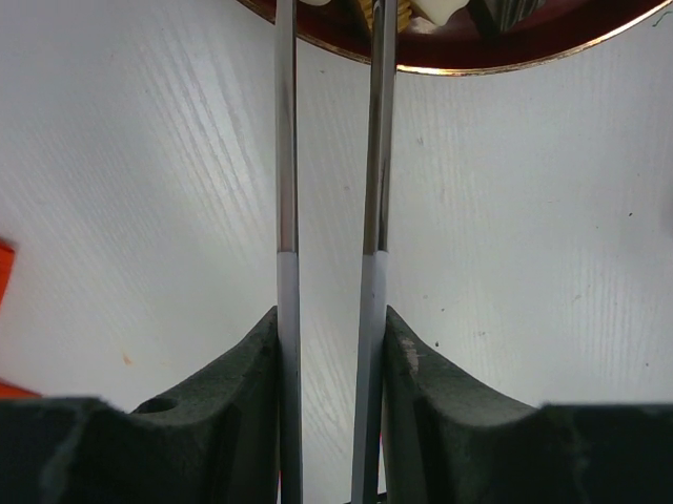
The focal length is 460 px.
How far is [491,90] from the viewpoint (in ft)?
0.713

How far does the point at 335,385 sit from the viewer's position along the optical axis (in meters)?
0.302

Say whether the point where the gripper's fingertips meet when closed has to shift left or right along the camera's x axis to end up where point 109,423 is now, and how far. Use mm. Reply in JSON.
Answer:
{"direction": "left", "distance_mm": 17}

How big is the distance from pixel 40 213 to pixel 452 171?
0.675 ft

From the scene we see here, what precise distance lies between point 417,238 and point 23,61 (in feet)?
0.656

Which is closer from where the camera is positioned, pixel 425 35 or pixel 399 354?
pixel 399 354

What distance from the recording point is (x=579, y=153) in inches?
9.44

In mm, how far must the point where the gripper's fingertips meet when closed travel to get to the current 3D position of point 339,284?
112

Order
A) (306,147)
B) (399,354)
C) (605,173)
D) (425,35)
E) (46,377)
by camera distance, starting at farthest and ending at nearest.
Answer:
(46,377) > (605,173) > (306,147) > (425,35) > (399,354)

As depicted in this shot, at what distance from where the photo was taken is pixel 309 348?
0.925 feet

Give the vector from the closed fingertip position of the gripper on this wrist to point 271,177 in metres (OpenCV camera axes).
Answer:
(-0.031, -0.056, 0.076)

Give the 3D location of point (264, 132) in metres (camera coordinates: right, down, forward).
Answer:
(-0.034, -0.056, 0.214)

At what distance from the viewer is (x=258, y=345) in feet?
0.340

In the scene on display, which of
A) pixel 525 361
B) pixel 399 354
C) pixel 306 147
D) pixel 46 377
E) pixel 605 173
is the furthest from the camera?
pixel 525 361

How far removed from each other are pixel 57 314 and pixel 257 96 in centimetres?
16.3

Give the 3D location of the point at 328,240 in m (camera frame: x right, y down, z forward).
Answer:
(-0.004, -0.006, 0.247)

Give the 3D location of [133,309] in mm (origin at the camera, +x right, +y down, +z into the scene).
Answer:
(-114, 32, 253)

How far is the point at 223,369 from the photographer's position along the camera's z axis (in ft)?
0.300

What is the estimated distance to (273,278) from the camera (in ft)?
0.835

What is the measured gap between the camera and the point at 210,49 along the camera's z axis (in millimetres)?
194

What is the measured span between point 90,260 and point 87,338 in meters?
0.053

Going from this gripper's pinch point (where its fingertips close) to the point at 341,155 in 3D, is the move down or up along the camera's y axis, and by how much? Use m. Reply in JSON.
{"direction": "up", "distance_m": 0.066}

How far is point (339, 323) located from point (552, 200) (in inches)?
5.55

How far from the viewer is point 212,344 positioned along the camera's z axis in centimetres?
27.3

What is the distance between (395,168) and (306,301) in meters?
0.092

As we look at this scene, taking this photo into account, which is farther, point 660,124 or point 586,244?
point 586,244
